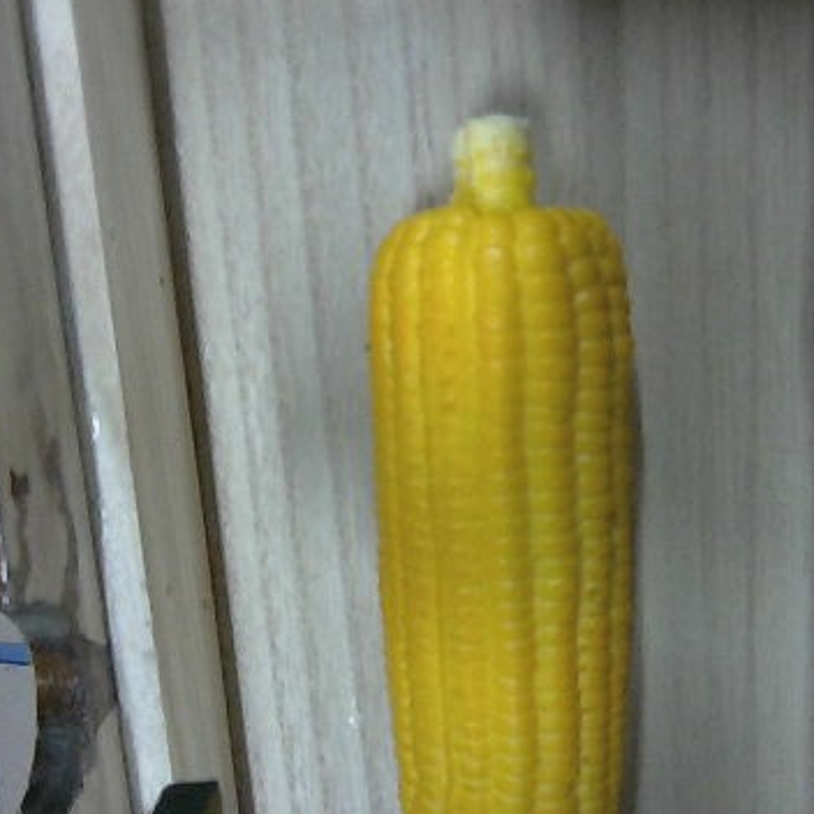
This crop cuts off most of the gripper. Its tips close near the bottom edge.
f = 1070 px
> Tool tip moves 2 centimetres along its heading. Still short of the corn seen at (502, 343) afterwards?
Yes
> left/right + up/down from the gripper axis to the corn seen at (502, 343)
Left 0.5 centimetres and up 6.7 centimetres
